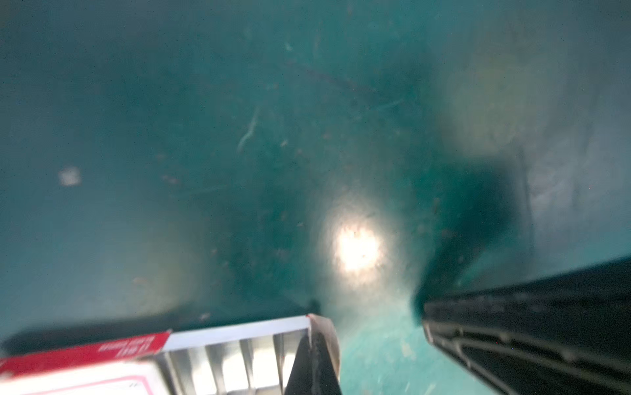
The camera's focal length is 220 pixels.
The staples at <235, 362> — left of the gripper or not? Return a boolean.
True
